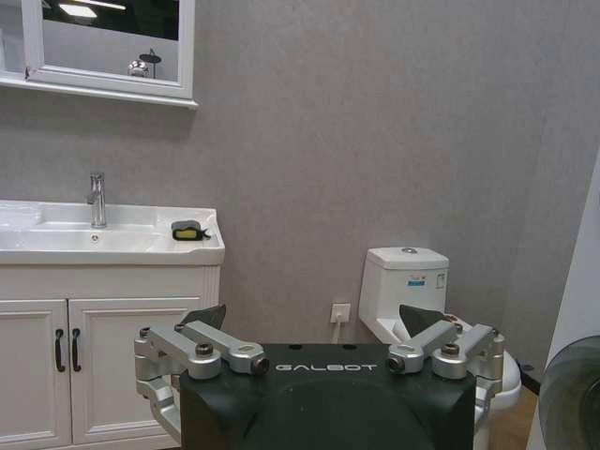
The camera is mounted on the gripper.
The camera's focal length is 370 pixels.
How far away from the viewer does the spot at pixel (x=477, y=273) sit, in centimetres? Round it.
185
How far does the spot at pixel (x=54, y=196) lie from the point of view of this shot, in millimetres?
1286
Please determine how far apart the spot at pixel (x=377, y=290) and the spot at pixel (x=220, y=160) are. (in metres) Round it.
0.82
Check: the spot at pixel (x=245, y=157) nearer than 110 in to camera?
Yes.
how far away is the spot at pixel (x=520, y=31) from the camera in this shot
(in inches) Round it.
64
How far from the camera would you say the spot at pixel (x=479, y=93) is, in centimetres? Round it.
164
